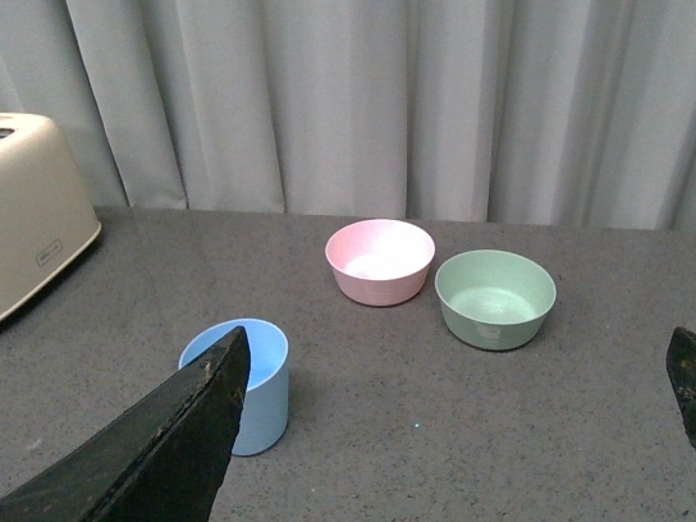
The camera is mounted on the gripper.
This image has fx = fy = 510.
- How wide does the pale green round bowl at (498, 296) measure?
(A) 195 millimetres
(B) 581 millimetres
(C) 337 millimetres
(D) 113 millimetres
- (D)
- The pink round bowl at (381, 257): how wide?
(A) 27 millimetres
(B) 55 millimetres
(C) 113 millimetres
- (C)
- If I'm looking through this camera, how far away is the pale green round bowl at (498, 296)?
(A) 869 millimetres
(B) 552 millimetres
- (B)
